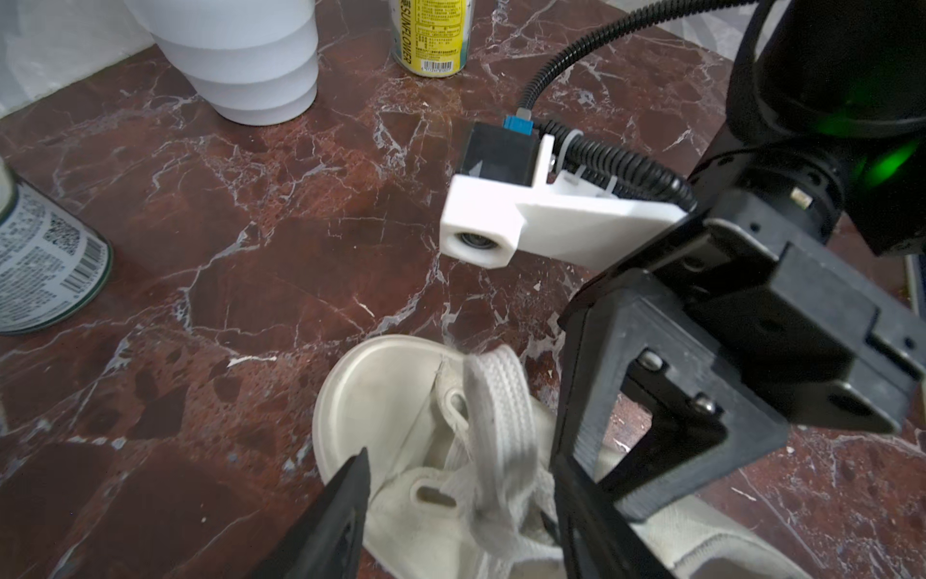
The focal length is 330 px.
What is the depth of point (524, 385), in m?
0.10
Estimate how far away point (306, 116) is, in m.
0.29
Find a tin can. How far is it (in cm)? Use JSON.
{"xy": [432, 25], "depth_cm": 29.9}
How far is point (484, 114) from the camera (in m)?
0.33
